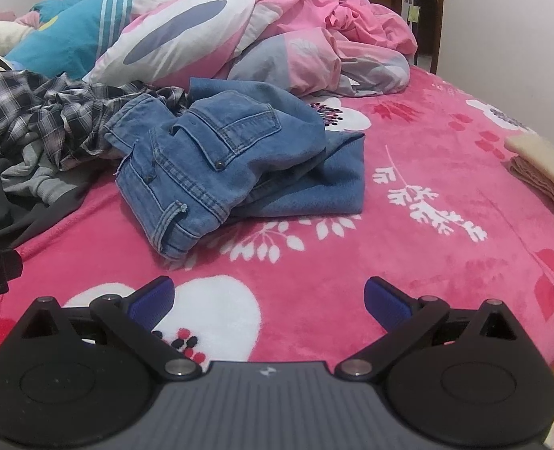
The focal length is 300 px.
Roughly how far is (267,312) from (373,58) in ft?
2.085

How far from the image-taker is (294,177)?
28.1 centimetres

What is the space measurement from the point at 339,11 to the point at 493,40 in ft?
3.824

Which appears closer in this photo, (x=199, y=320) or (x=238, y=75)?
(x=199, y=320)

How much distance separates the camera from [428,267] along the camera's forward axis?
0.231 m

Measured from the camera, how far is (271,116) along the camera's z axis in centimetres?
29.7

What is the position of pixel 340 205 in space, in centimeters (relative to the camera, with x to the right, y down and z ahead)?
(6.1, -1.9, 28.3)

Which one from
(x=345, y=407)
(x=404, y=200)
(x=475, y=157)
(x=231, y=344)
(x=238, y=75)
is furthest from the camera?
(x=238, y=75)

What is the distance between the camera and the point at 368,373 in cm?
5.6

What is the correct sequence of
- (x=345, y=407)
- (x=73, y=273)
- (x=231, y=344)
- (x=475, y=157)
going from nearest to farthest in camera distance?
(x=345, y=407) → (x=231, y=344) → (x=73, y=273) → (x=475, y=157)

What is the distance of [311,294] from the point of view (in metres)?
0.218

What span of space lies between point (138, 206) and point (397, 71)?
641mm

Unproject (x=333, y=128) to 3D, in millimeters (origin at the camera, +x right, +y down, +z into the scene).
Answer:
(96, -161, 472)

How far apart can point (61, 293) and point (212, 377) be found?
248 mm

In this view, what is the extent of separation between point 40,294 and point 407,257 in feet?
1.134

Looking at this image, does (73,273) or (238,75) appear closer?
(73,273)

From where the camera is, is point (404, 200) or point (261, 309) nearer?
point (261, 309)

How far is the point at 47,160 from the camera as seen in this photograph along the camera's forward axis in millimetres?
320

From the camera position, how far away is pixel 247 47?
52.4 cm

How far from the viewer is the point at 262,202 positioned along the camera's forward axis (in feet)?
0.897

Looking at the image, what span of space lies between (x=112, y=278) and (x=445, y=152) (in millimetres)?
472

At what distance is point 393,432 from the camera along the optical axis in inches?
1.55

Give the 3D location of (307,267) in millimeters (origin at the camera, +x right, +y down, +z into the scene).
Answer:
(25, 34, 240)
